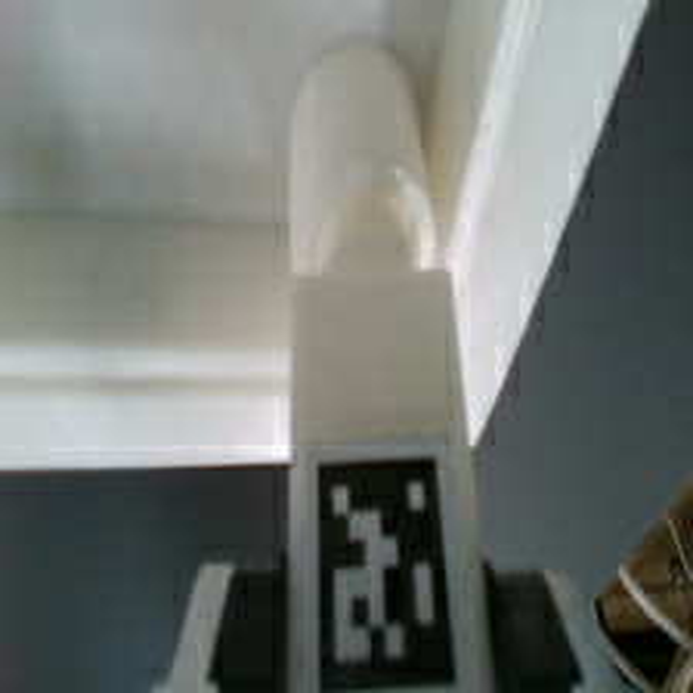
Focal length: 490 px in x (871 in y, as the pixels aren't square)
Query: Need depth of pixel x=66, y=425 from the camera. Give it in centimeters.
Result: 12.6 cm
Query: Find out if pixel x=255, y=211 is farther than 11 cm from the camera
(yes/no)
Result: Yes
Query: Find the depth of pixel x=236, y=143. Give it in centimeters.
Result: 12.5 cm
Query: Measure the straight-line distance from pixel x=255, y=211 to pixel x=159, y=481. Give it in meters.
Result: 0.094 m
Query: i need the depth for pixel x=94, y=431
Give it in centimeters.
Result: 12.8 cm
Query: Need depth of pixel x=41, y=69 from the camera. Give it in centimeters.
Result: 11.1 cm
